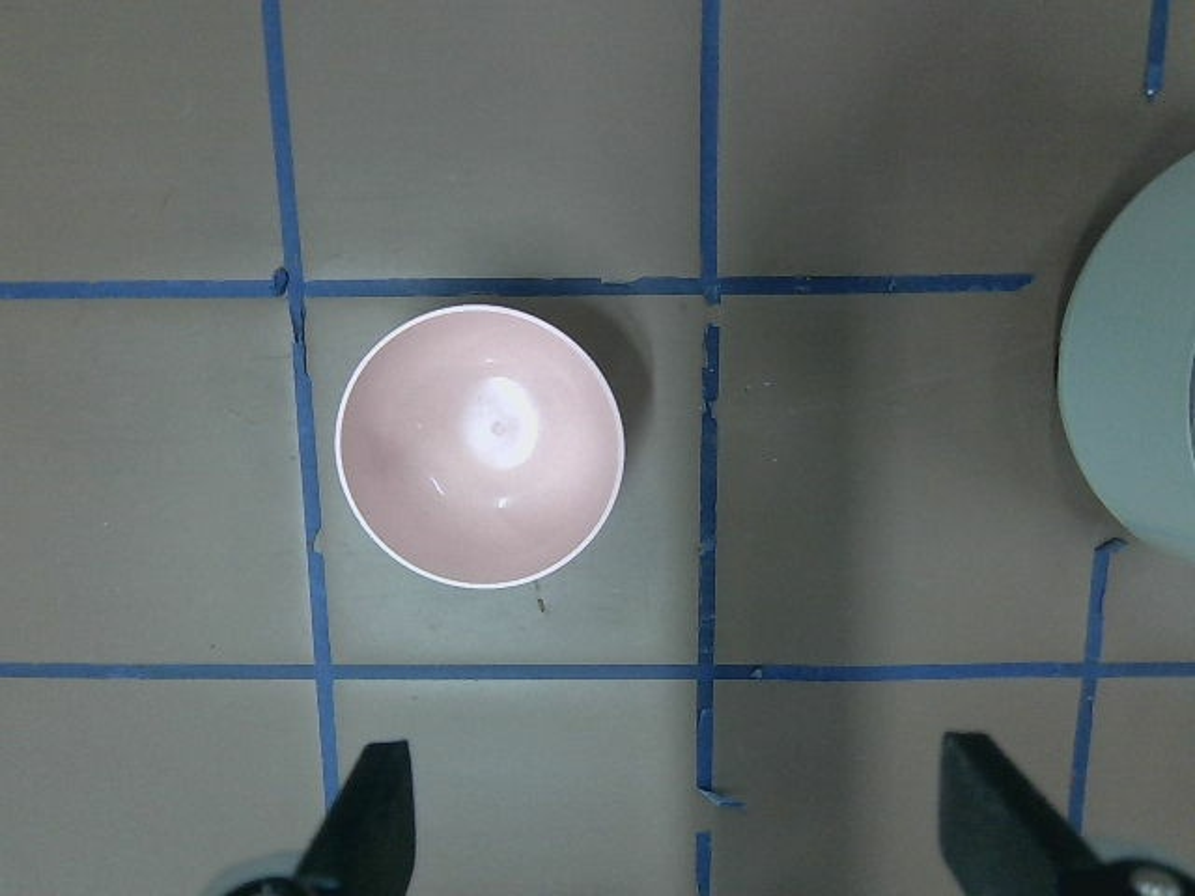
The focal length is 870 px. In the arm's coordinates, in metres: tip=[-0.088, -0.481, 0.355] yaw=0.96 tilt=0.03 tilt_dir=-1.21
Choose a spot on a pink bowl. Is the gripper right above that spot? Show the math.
Pink bowl: pixel (478, 424)
Spot straight below the gripper: (638, 463)
Offset right in the picture ≈ -0.092 m
Offset up in the picture ≈ 0.026 m
Picture right, in the arm's axes = (cos(yaw), sin(yaw)) = (cos(0.96), sin(0.96)) = (0.574, 0.819)
Picture up, in the arm's axes = (-sin(yaw), cos(yaw)) = (-0.819, 0.574)
Move = offset right × picture right + offset up × picture up = -0.092 × (0.574, 0.819) + 0.026 × (-0.819, 0.574) = (-0.074, -0.060) m
Target = tip + move = (-0.088, -0.481) + (-0.074, -0.060) = (-0.162, -0.541) m
Length of the move = √((-0.074)² + (-0.060)²) = 0.095 m
Lined up (within 0.02 m)? 0.095 ≥ 0.02, so no
